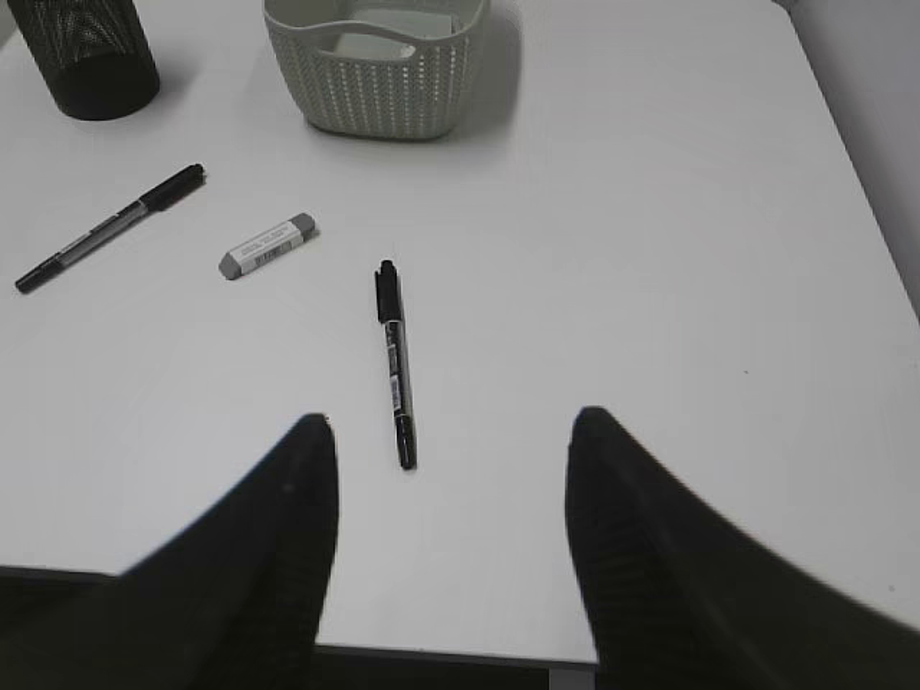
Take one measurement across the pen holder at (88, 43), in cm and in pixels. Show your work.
True size ≈ 7.5 cm
Opposite edges: (39, 67), (142, 31)
Size in pixels = √((142 − 39)² + (67 − 31)²) = 109 px
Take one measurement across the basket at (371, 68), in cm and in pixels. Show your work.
True size ≈ 13.6 cm
Opposite edges: (281, 69), (477, 69)
Size in pixels = 477 − 281 = 196 px
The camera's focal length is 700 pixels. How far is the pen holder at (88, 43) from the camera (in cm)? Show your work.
Depth = focal length × true size / size in pixels = 700 × 7.5 / 109 = 48.2 cm
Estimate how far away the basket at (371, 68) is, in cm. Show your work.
Depth = focal length × true size / size in pixels = 700 × 13.6 / 196 = 48.6 cm
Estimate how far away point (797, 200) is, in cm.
49.6
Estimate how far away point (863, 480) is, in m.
0.367
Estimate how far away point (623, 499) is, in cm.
9.0
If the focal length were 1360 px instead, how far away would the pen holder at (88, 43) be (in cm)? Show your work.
Depth = focal length × true size / size in pixels = 1360 × 7.5 / 109 = 93.6 cm
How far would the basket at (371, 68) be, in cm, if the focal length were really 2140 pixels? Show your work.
Depth = focal length × true size / size in pixels = 2140 × 13.6 / 196 = 148.5 cm
